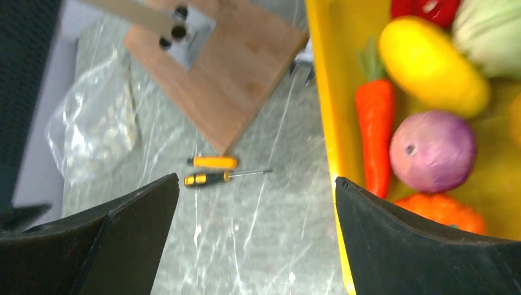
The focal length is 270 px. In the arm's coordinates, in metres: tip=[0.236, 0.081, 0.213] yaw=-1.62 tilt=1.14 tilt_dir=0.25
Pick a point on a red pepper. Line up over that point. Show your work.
Red pepper: at (437, 15)
Spot straight below the gripper: (354, 187)
Gap right in the picture ≈ 0.101 m
Gap up in the picture ≈ 0.162 m
Picture right, in the arm's axes = (cos(yaw), sin(yaw)) = (cos(-1.62), sin(-1.62)) = (-0.049, -0.999)
Picture up, in the arm's axes = (-sin(yaw), cos(yaw)) = (0.999, -0.049)
Move = gap right × picture right + gap up × picture up = 0.101 × (-0.049, -0.999) + 0.162 × (0.999, -0.049) = (0.157, -0.109) m
Goal = tip + move = (0.236, 0.081) + (0.157, -0.109) = (0.393, -0.028) m
Length of the move = √(0.157² + (-0.109)²) = 0.191 m
Lined up to begin with (within 0.02 m)? 0.191 ≥ 0.02, so no
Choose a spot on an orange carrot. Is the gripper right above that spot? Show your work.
Orange carrot: at (375, 92)
Spot straight below the gripper: (354, 187)
Gap right in the picture ≈ 0.038 m
Gap up in the picture ≈ 0.098 m
Picture right, in the arm's axes = (cos(yaw), sin(yaw)) = (cos(-1.62), sin(-1.62)) = (-0.049, -0.999)
Picture up, in the arm's axes = (-sin(yaw), cos(yaw)) = (0.999, -0.049)
Move = gap right × picture right + gap up × picture up = 0.038 × (-0.049, -0.999) + 0.098 × (0.999, -0.049) = (0.096, -0.043) m
Goal = tip + move = (0.236, 0.081) + (0.096, -0.043) = (0.332, 0.038) m
Length of the move = √(0.096² + (-0.043)²) = 0.105 m
Lined up (within 0.02 m)? 0.105 ≥ 0.02, so no
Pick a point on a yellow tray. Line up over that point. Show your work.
Yellow tray: at (346, 21)
Spot straight below the gripper: (354, 187)
Gap right in the picture ≈ 0.005 m (as if seen from straight overhead; perspective puts the point's pixel left of the landing spot)
Gap up in the picture ≈ 0.215 m
Picture right, in the arm's axes = (cos(yaw), sin(yaw)) = (cos(-1.62), sin(-1.62)) = (-0.049, -0.999)
Picture up, in the arm's axes = (-sin(yaw), cos(yaw)) = (0.999, -0.049)
Move = gap right × picture right + gap up × picture up = 0.005 × (-0.049, -0.999) + 0.215 × (0.999, -0.049) = (0.215, -0.016) m
Goal = tip + move = (0.236, 0.081) + (0.215, -0.016) = (0.451, 0.065) m
Length of the move = √(0.215² + (-0.016)²) = 0.216 m
Lined up to begin with (within 0.02 m)? 0.216 ≥ 0.02, so no
